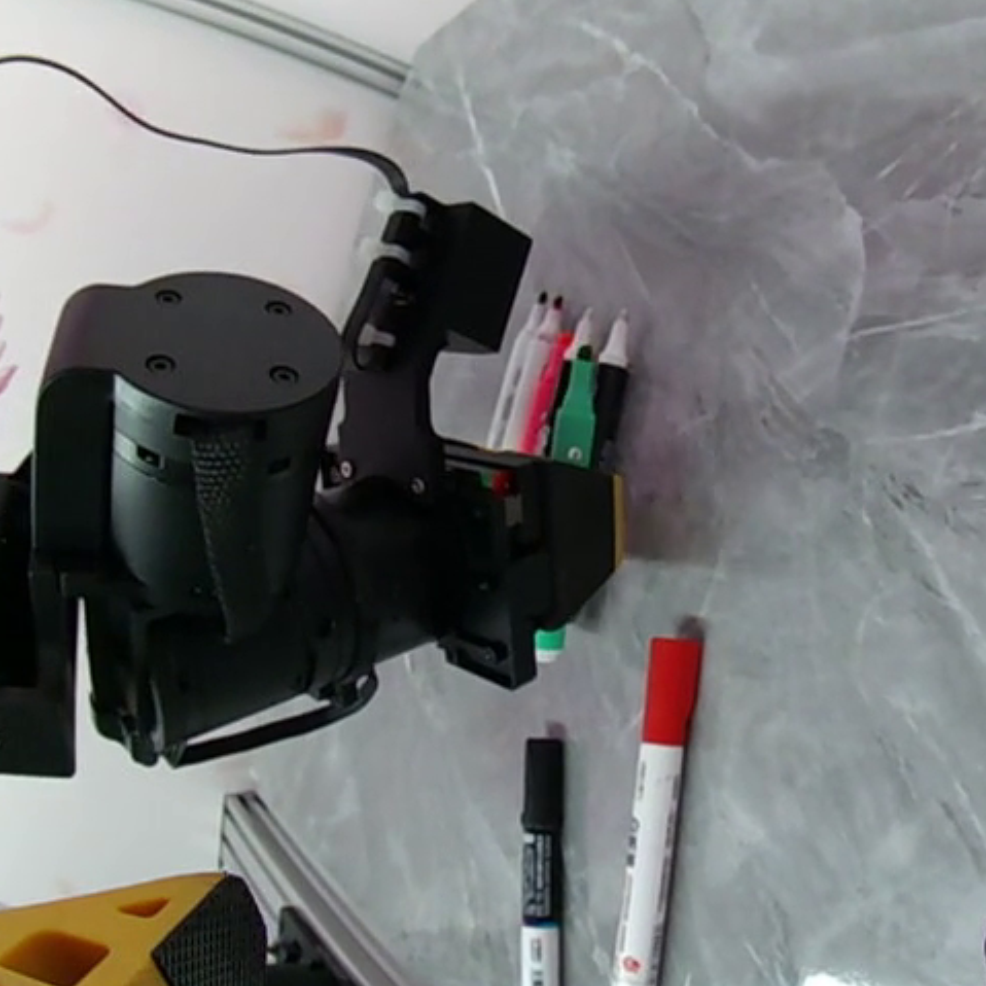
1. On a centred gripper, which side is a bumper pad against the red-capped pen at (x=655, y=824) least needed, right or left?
left
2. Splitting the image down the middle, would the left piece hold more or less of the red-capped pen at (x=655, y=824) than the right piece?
less
